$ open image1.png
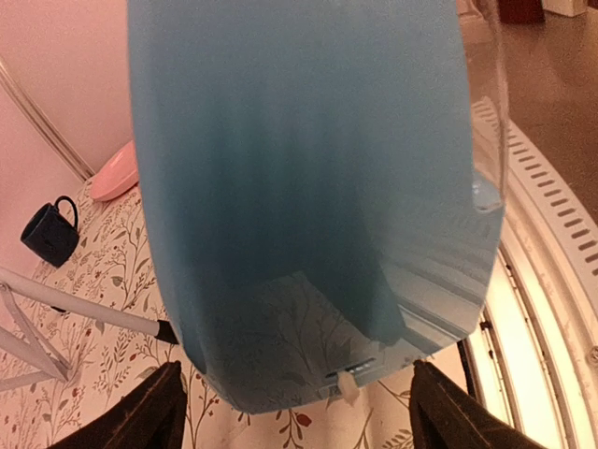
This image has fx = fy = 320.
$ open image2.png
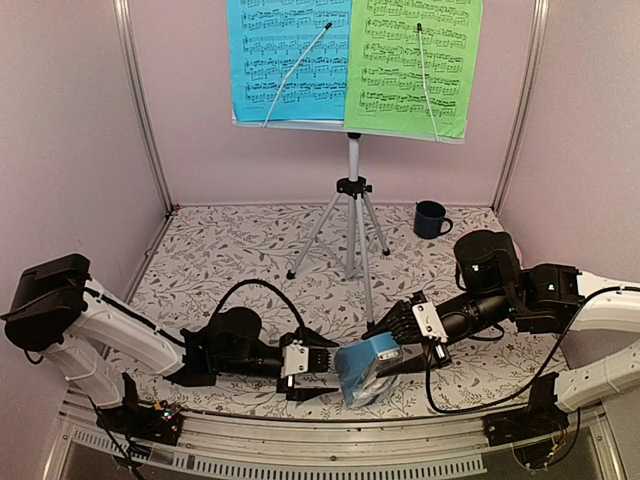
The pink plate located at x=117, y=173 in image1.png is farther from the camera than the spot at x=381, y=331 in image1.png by 50.7 centimetres.
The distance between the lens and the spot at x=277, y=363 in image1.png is 7.9 centimetres.
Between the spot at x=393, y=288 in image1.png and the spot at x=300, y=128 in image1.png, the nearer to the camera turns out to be the spot at x=300, y=128 in image1.png.
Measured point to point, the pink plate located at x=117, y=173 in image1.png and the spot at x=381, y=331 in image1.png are 65.7 centimetres apart.
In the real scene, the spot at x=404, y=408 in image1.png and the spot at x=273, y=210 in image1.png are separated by 16.4 centimetres, point to point.
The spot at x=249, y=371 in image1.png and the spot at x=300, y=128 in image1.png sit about 6.4 centimetres from each other.
